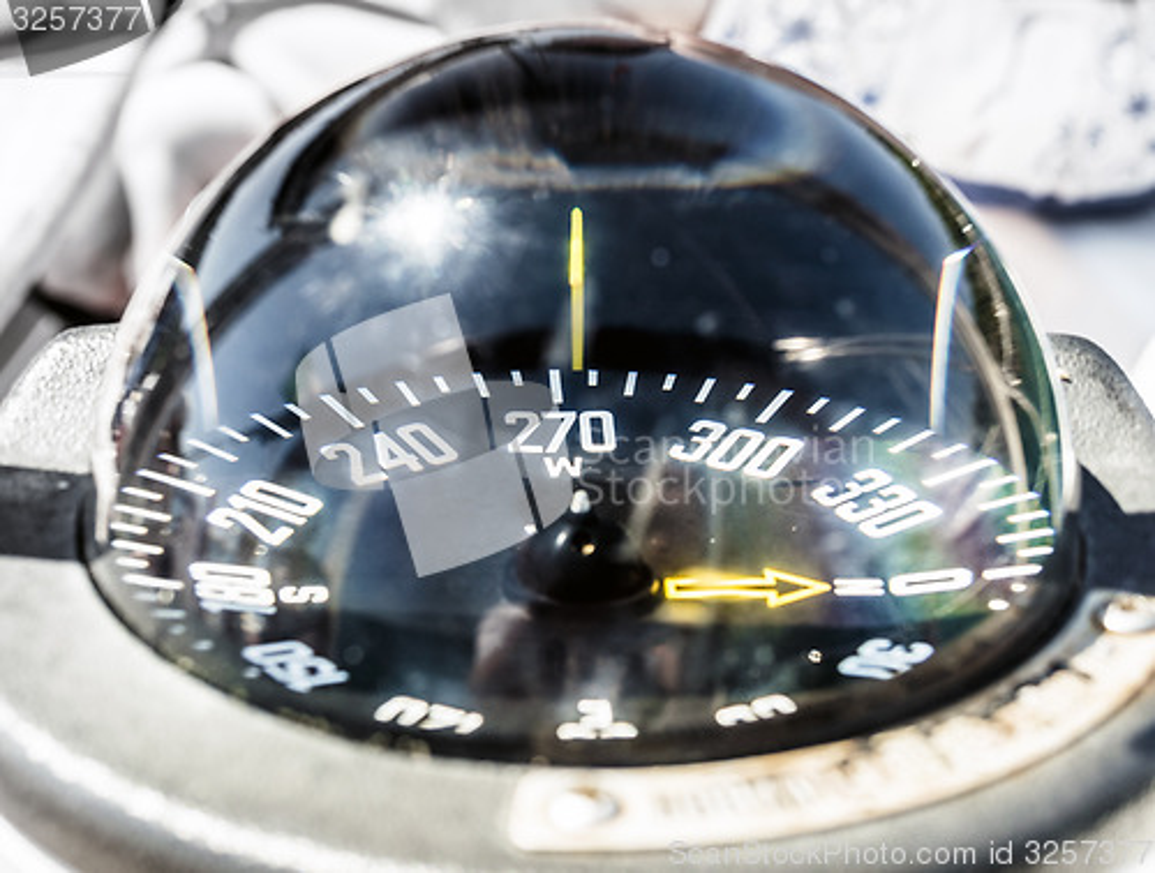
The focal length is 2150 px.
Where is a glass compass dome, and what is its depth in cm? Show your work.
Location: (583, 416)
Endpoints: (112, 409), (1061, 430)
Span in pixels = √((1061 − 112)² + (430 − 409)²) = 949 px
Actual span ≈ 12.1 cm
Distance = focal length × actual span / span in pixels = 2150 × 12.1 / 949 = 27.4 cm
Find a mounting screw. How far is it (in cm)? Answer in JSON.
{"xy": [583, 809], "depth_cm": 21.6}
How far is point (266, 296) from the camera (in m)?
0.275
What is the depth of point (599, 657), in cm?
24.9
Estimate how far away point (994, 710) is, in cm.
23.1
